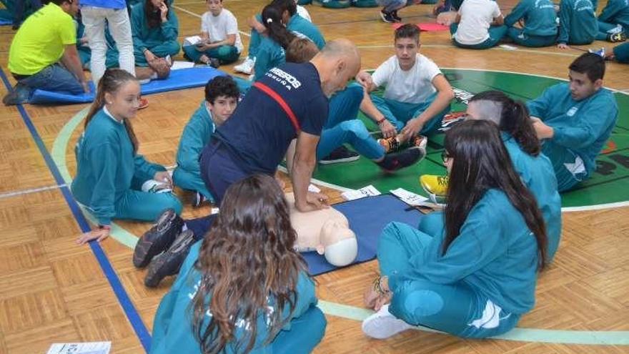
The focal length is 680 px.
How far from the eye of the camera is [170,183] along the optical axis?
4445 millimetres

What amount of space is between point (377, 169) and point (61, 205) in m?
2.26

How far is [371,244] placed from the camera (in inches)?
155

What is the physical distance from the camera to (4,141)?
565 centimetres

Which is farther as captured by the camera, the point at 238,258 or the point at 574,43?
the point at 574,43

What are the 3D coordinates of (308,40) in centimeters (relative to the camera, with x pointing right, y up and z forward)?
(-4, 90, 445)

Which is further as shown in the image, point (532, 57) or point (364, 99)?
point (532, 57)

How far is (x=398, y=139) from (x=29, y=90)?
3754 millimetres

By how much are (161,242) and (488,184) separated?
182 centimetres

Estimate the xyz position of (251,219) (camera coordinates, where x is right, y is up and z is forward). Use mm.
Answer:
(-193, -132, 2084)

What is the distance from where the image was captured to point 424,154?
5129 millimetres

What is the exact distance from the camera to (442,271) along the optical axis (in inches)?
112

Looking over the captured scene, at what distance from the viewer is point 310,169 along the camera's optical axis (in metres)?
3.68

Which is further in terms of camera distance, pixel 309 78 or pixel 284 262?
pixel 309 78

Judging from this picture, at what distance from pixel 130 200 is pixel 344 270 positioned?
56.6 inches

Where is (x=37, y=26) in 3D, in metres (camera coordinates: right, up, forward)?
(-2.63, 1.43, 6.41)

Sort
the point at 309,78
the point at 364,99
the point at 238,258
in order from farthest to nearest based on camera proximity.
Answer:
the point at 364,99, the point at 309,78, the point at 238,258

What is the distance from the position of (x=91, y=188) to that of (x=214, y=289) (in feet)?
7.50

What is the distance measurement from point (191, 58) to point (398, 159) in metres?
4.14

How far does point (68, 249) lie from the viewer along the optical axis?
3.96 m

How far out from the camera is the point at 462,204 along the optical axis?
110 inches

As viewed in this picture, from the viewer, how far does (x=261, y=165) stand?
355cm

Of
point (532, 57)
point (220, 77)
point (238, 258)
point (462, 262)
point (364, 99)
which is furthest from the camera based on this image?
point (532, 57)
